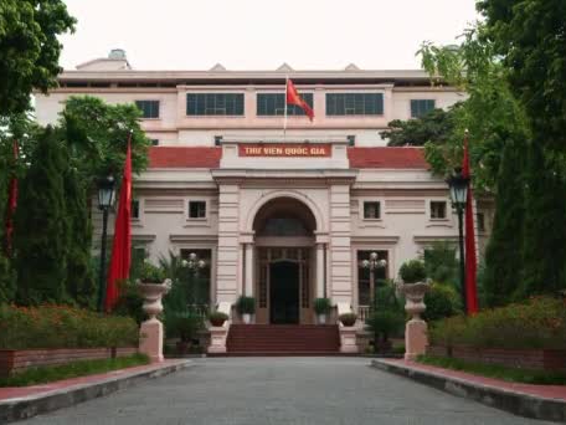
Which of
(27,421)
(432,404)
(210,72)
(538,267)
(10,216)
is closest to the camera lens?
(27,421)

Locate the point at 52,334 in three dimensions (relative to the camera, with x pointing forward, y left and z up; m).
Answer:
(11.98, 3.72, -1.98)

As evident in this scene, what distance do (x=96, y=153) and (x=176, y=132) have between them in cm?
1820

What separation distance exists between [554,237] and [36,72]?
1259 cm

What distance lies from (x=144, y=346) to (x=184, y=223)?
17.6 meters

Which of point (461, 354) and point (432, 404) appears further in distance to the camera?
point (461, 354)

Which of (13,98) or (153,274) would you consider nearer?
(13,98)

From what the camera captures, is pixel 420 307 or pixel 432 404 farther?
pixel 420 307

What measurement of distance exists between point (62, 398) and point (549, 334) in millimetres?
6605

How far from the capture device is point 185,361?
20478 mm

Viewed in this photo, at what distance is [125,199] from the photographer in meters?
22.5

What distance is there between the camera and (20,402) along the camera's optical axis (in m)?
7.43

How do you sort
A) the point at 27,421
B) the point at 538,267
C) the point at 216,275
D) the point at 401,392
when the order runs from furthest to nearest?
the point at 216,275, the point at 538,267, the point at 401,392, the point at 27,421

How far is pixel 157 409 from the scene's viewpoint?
8.25 meters

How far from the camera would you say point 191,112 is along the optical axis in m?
54.1

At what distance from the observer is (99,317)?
1608cm

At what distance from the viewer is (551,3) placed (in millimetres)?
10222

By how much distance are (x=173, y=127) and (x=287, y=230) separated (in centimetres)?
1919

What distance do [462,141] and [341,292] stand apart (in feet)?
30.3

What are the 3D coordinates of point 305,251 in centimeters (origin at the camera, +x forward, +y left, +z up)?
(3793, -118, -200)

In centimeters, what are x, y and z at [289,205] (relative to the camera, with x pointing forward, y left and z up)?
(3791, -35, 35)

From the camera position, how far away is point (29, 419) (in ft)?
24.6

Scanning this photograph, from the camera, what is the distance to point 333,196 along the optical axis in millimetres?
35742
